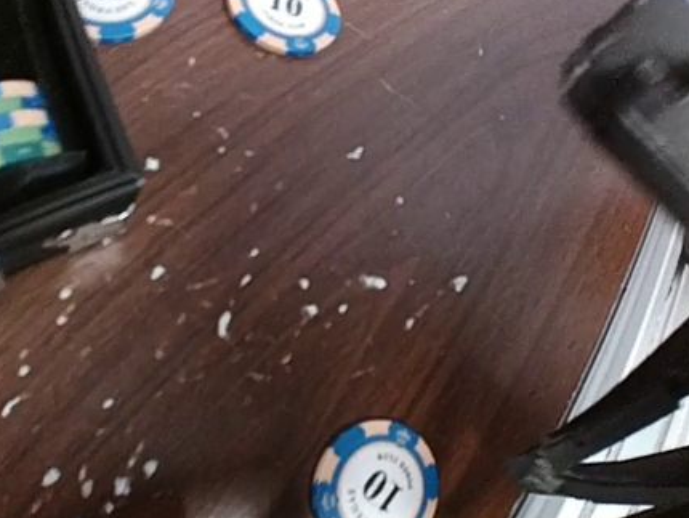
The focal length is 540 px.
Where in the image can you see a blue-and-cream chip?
(374, 489)

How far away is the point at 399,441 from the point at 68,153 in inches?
4.45

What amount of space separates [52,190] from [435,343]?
117mm

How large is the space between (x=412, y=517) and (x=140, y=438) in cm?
8.0

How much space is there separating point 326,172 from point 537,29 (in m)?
0.159

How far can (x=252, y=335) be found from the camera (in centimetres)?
13.6

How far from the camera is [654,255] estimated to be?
0.797 ft

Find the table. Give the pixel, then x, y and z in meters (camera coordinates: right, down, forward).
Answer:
(510, 156), at (0.065, -0.041, 0.204)

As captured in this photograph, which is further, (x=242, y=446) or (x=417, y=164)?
(x=417, y=164)

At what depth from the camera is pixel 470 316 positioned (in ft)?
0.565

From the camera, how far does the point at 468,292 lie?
0.573 feet

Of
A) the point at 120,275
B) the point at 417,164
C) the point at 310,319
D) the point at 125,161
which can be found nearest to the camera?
the point at 125,161

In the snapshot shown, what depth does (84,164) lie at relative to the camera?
95mm

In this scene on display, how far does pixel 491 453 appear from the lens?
163 millimetres

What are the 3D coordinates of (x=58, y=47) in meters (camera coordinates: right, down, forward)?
(-0.061, -0.047, 0.100)

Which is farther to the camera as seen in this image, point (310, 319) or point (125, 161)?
point (310, 319)

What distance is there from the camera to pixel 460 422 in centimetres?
16.0

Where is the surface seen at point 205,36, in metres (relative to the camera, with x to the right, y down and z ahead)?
(-0.042, -0.068, 0.152)

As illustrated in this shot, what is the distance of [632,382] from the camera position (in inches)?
4.85
